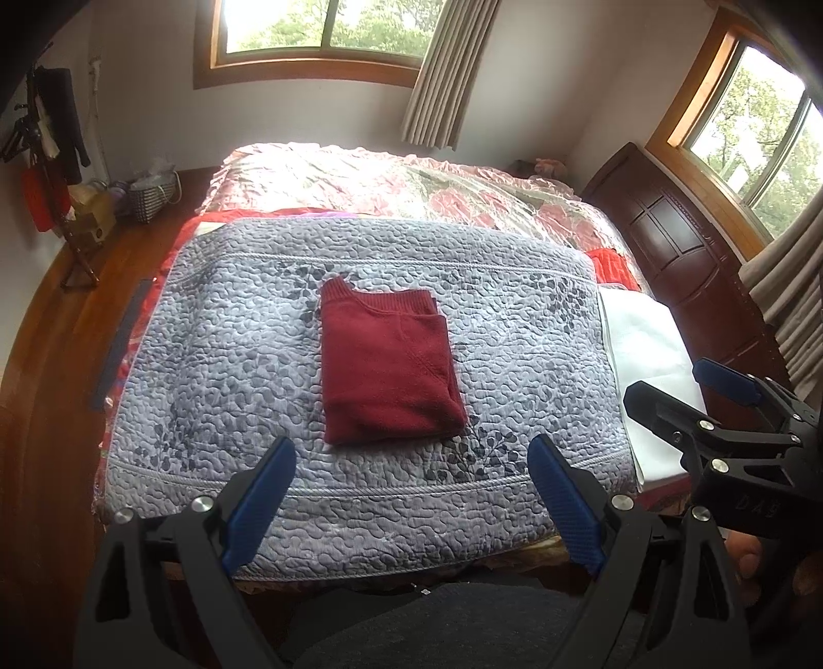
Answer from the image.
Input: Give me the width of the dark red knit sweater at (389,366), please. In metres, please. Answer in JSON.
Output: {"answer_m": 0.221}
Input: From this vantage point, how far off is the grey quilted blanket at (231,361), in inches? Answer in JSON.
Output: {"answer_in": 19.1}
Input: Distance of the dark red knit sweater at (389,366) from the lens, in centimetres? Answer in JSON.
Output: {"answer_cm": 50.8}
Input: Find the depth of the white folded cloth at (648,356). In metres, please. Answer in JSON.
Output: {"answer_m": 0.737}
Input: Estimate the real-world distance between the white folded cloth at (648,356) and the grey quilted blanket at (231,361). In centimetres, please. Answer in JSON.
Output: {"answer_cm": 103.8}
